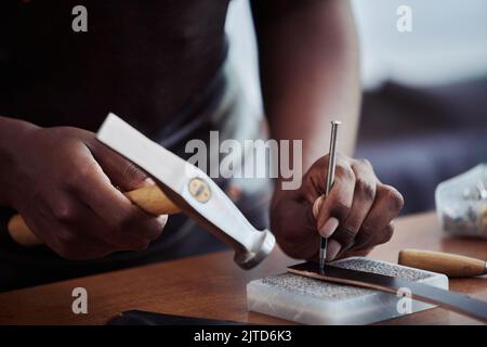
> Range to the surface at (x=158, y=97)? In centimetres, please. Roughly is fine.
about 96 cm
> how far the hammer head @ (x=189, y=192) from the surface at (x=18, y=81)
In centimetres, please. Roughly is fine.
about 31 cm
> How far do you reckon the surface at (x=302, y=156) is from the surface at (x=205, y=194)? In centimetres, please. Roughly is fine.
about 32 cm
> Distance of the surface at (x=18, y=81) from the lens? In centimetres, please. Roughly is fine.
about 90 cm
